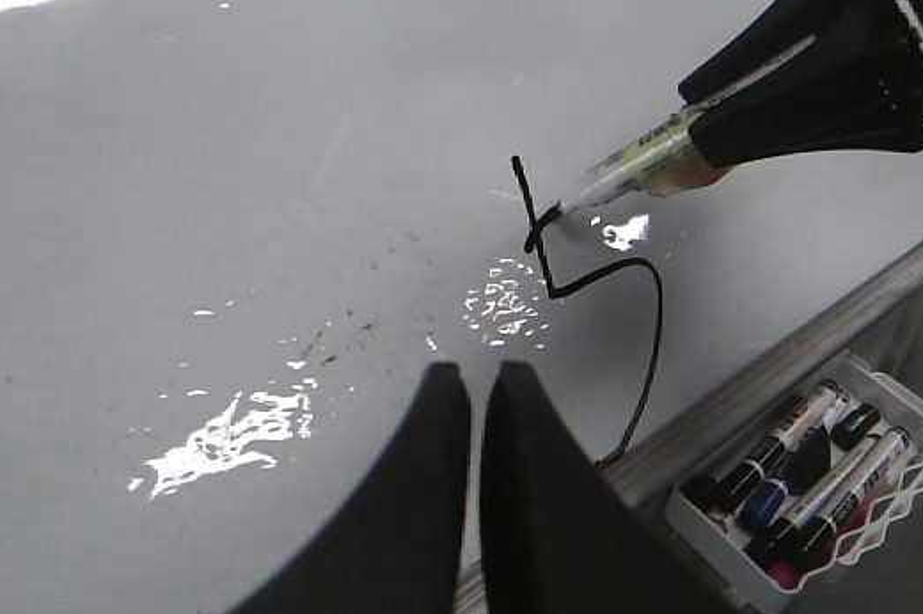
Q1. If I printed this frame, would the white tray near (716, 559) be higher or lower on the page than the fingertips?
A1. Lower

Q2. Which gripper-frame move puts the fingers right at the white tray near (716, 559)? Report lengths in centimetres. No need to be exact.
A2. 14 centimeters right, 31 centimeters down, 29 centimeters forward

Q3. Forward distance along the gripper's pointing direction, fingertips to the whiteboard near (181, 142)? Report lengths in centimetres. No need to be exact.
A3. 16 centimeters

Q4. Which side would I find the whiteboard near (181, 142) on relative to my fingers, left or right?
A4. Left

